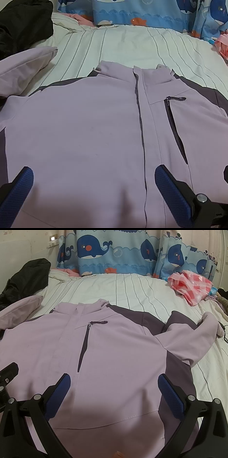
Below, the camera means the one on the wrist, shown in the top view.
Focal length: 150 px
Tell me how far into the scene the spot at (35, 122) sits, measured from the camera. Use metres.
0.191 metres
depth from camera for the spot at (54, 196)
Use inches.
5.4 inches
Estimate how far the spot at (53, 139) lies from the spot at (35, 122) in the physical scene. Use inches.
1.6 inches
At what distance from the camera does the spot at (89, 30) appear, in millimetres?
691 millimetres
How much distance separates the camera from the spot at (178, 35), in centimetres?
66.2 centimetres
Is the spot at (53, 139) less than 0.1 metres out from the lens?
no
